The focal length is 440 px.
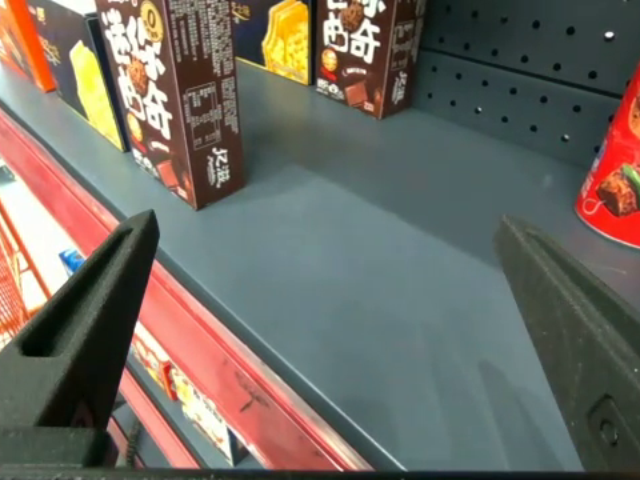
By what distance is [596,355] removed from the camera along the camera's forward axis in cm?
8.4

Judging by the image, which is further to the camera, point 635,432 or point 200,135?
point 200,135

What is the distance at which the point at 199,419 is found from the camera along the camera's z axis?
561mm

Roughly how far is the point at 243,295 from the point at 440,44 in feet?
0.957

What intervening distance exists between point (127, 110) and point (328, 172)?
159 millimetres

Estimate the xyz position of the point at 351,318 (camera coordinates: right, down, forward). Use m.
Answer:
(0.017, 0.042, 0.237)

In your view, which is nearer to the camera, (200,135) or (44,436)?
(44,436)

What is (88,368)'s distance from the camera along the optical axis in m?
0.078

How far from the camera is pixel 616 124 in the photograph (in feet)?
0.893

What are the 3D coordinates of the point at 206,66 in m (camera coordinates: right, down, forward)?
(-0.071, -0.108, 0.266)

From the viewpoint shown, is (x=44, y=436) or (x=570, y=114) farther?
(x=570, y=114)

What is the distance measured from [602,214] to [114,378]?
0.307m

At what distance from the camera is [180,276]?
25.8 centimetres

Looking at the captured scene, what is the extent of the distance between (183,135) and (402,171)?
0.552ft

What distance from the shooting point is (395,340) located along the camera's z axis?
22.7 centimetres

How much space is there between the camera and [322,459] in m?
0.194

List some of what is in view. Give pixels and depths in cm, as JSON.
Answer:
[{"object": "grey shelf", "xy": [380, 294], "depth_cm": 25.2}]

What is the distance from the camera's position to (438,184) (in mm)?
335
